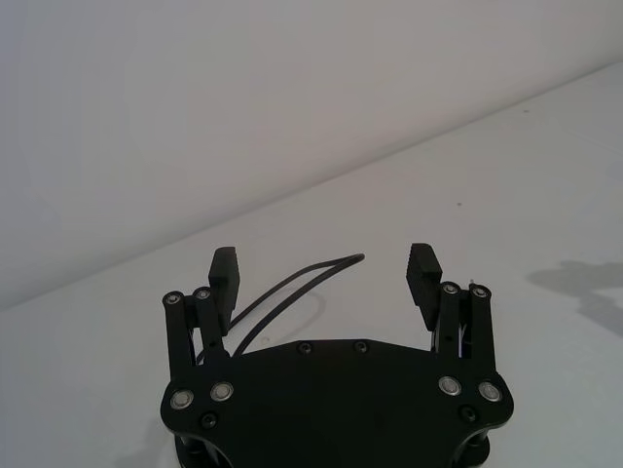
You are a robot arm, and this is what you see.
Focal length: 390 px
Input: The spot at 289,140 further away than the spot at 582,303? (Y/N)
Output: Y.
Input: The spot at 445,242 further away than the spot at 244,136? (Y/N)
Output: N.
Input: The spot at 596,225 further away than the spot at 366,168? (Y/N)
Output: N.
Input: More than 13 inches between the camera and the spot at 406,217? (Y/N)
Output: Y.
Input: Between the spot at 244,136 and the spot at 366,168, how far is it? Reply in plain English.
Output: Somewhere around 7.3 inches.
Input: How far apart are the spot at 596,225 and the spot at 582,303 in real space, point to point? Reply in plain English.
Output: Best guess: 4.1 inches.
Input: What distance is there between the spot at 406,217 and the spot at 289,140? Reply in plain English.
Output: Around 7.2 inches.
